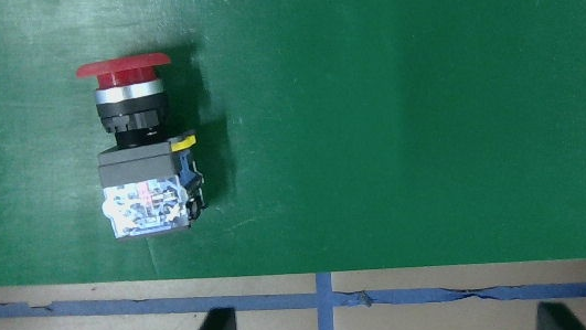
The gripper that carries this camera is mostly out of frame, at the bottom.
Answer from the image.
### Is the tool tip left of the red-capped button?
A: Yes
B: No
B

### Please tell me the depth of the red-capped button as seen from the camera.
A: 22.5 cm
B: 11.6 cm
A

